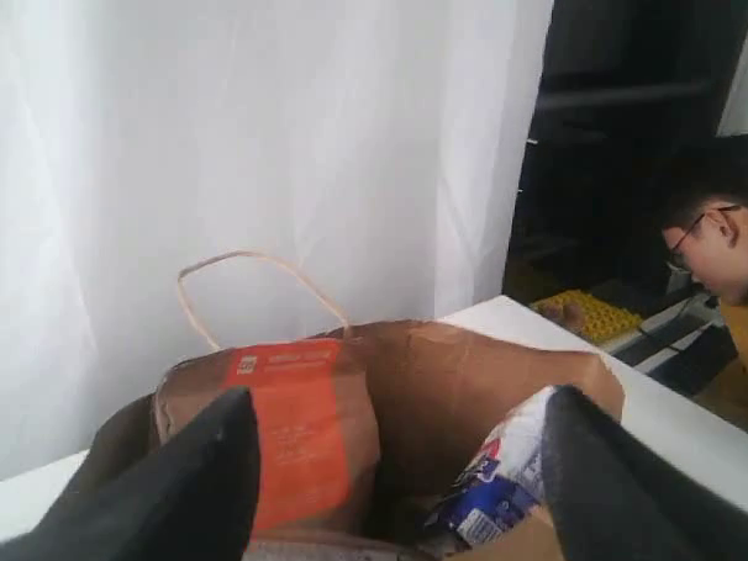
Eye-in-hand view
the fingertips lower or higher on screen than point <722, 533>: higher
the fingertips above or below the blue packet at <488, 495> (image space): above
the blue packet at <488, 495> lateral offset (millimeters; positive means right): 41
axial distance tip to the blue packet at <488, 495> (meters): 0.122
